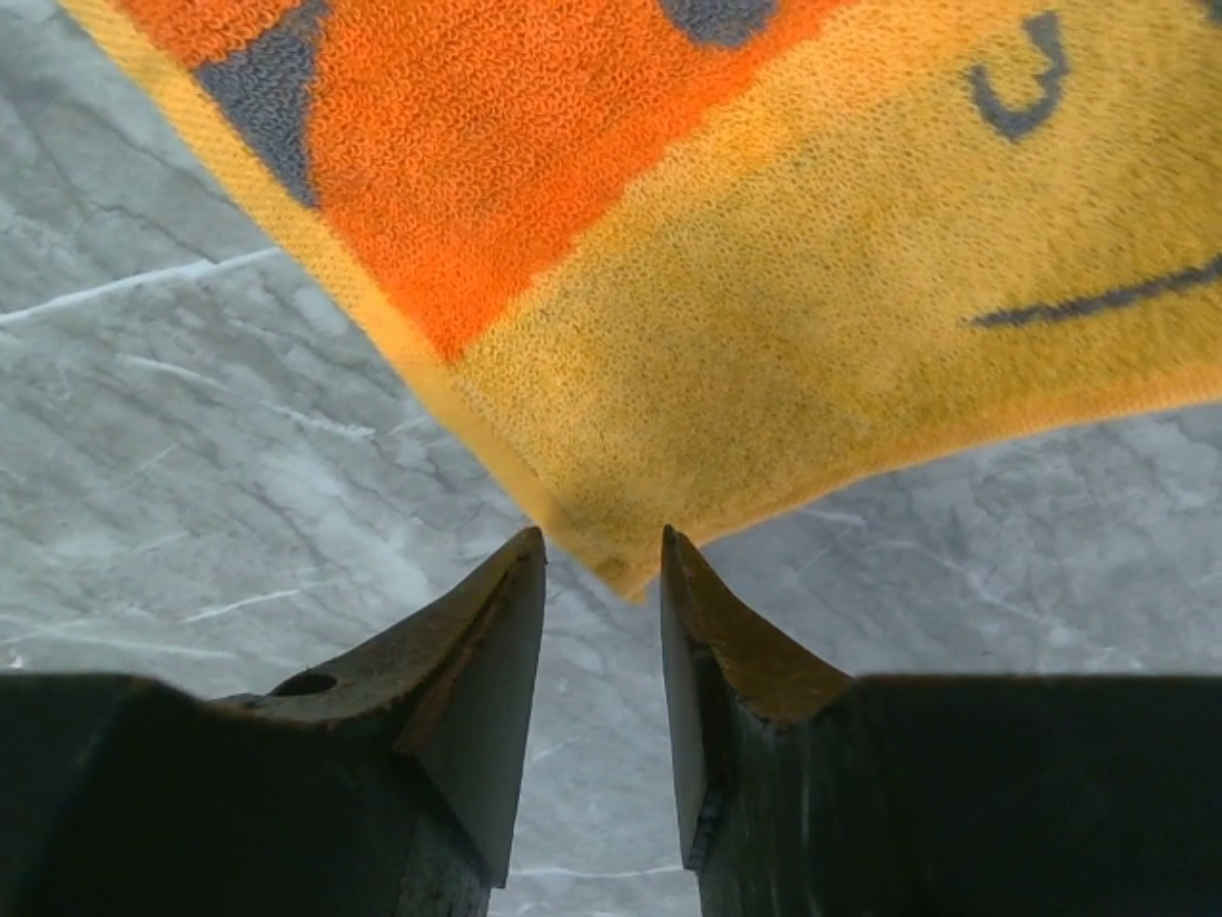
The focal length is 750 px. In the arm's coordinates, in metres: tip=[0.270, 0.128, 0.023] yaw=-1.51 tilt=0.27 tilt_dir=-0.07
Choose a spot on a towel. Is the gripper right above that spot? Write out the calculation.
Towel: at (711, 262)
Where the gripper would land: (599, 516)
Offset right in the picture ≈ 0.021 m
Offset up in the picture ≈ 0.054 m
Picture right, in the arm's axes = (cos(yaw), sin(yaw)) = (cos(-1.51), sin(-1.51)) = (0.061, -0.998)
Picture up, in the arm's axes = (-sin(yaw), cos(yaw)) = (0.998, 0.061)
Move = offset right × picture right + offset up × picture up = 0.021 × (0.061, -0.998) + 0.054 × (0.998, 0.061) = (0.055, -0.018) m
New position = tip + move = (0.270, 0.128) + (0.055, -0.018) = (0.325, 0.110) m
Distance to move = √(0.055² + (-0.018)²) = 0.058 m
Lined up (within 0.02 m)? 0.058 ≥ 0.02, so no
